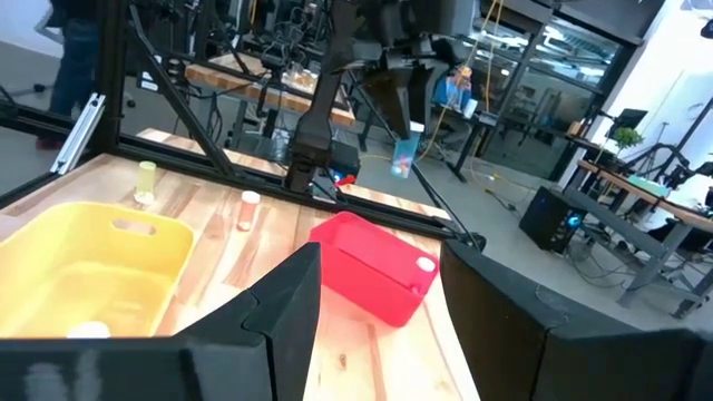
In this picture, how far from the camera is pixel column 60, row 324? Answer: 342 millimetres
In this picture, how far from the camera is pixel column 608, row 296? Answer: 2848 millimetres
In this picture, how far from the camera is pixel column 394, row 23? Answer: 353 millimetres
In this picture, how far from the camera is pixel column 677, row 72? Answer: 4562 millimetres
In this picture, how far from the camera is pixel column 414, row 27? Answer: 352 millimetres
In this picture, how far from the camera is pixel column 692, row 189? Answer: 2987 millimetres
